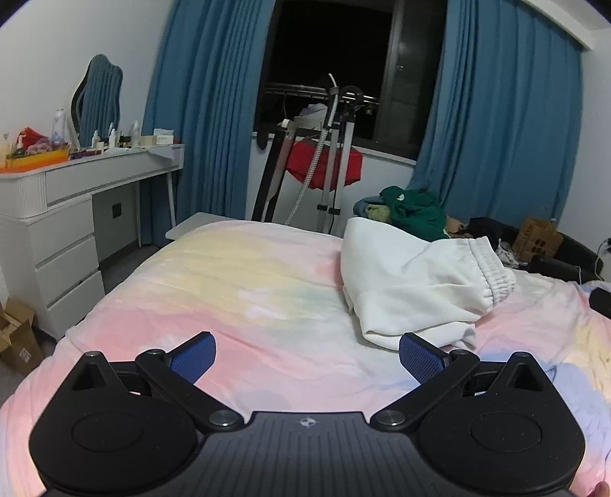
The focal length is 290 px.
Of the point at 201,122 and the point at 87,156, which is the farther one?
the point at 201,122

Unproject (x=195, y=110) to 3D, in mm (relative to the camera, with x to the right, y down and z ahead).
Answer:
(-839, -1111, 1740)

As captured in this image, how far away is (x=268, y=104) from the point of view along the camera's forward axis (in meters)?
2.02

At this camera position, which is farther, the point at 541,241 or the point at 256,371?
the point at 541,241

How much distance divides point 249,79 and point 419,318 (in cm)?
189.8

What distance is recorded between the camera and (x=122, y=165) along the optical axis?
3.805 feet

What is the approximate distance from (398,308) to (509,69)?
2.09m

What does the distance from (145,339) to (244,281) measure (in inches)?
8.78

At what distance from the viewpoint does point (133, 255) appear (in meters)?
1.93

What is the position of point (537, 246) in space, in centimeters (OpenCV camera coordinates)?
(155.7, -12.4, 153.1)

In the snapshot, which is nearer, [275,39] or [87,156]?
[87,156]

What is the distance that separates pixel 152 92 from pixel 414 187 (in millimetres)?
2094

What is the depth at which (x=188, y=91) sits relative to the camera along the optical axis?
1.70 m

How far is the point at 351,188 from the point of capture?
190.3cm

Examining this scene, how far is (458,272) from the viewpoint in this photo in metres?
0.44

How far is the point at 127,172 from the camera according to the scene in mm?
1227

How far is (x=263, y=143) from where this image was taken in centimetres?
186.0

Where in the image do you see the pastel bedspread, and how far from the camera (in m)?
[237, 291], 0.450 m
